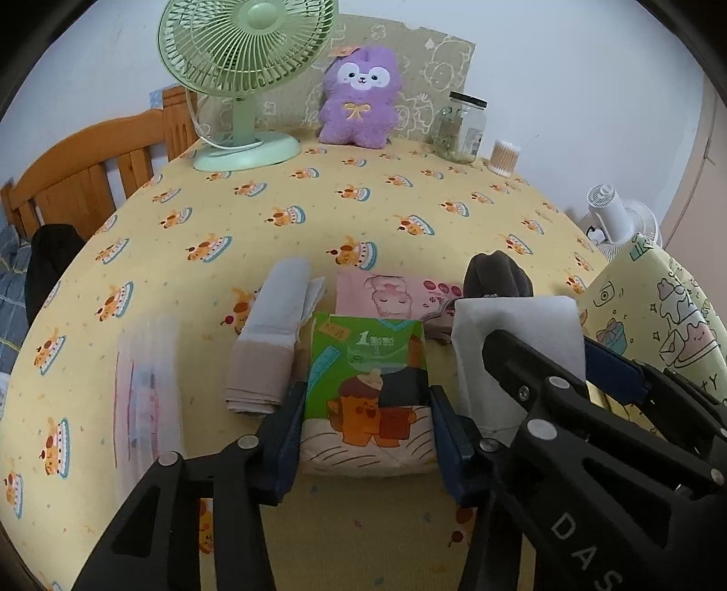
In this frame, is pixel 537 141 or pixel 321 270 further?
pixel 537 141

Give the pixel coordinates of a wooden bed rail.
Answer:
[91,173]

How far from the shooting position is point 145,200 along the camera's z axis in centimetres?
24.0

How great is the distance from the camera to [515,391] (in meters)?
0.080

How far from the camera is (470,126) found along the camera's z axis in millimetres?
394

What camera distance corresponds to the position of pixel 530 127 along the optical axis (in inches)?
18.60

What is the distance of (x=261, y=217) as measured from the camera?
0.744 feet

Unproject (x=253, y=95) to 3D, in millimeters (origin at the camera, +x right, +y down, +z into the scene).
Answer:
(-160, -314, 279)

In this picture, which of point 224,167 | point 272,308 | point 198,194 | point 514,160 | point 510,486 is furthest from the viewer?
point 514,160

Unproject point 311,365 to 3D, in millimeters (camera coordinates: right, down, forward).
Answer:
(-22, 19, 111)

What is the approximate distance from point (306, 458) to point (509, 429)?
0.082 meters

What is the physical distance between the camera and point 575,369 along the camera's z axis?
0.100 meters

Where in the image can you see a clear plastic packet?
(146, 391)

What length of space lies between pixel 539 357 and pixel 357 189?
0.267 m

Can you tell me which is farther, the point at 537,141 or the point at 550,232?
the point at 537,141

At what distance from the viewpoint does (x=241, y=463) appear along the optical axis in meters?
0.065

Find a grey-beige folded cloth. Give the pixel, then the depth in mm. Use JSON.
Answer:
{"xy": [273, 328], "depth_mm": 133}

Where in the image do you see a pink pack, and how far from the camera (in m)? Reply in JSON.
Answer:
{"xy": [391, 296], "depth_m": 0.165}

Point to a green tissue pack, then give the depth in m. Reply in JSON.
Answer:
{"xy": [368, 387], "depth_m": 0.106}

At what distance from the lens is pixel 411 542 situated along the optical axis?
0.087 m

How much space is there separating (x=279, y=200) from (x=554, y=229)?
36.5 cm

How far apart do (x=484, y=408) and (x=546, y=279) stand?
186mm

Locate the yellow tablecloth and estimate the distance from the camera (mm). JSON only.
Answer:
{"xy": [318, 218], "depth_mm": 234}
